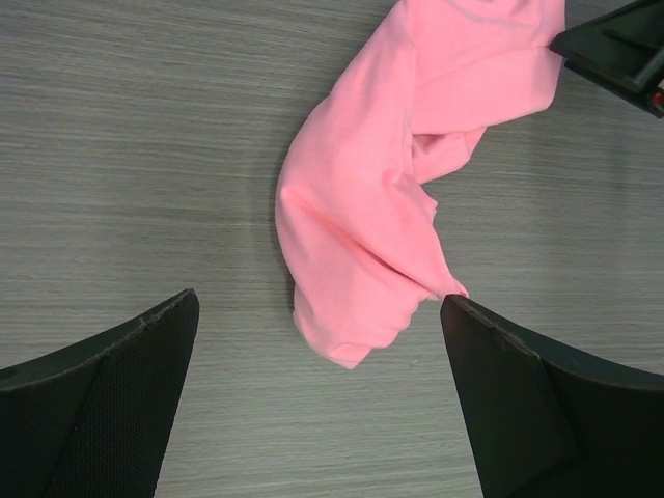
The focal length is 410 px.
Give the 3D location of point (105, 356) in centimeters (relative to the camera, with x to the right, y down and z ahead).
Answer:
(-4.8, 2.2, 8.6)

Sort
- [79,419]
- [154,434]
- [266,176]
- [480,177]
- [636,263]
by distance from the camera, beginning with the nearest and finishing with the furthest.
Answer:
[79,419] < [154,434] < [266,176] < [480,177] < [636,263]

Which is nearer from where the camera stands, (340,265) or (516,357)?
(516,357)

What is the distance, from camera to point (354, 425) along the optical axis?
31.8cm

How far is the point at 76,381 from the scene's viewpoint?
0.075 metres

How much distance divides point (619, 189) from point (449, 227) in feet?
0.581

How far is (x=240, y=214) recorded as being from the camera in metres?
0.299

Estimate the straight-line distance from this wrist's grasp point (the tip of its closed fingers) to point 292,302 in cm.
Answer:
16.2

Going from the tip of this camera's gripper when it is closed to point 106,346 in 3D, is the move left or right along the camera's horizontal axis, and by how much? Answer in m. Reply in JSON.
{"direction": "left", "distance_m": 0.048}

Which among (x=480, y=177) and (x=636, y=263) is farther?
(x=636, y=263)

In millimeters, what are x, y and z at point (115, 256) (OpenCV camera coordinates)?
(-151, 4, 281)

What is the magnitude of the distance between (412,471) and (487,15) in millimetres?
364

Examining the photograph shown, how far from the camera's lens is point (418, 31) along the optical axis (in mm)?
292

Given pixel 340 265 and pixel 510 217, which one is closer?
pixel 340 265

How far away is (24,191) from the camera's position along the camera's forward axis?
0.269 meters

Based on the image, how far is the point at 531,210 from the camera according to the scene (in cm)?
35.3

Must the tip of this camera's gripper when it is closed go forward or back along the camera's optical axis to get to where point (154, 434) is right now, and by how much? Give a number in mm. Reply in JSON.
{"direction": "back", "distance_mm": 41}

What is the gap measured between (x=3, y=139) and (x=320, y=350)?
252 mm

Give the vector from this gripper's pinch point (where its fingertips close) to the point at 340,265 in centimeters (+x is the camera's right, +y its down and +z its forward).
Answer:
(0.8, -0.9, 12.0)

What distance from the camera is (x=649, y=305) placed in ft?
1.247

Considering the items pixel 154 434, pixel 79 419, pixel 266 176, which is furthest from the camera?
pixel 266 176

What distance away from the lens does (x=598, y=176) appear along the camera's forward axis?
0.367 metres

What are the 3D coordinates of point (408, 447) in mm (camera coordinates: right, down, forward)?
(61, 159, 327)

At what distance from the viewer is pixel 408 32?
0.280 metres

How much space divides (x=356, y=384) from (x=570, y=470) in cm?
25.3

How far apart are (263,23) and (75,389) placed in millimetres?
300

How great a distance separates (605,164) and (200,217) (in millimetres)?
357
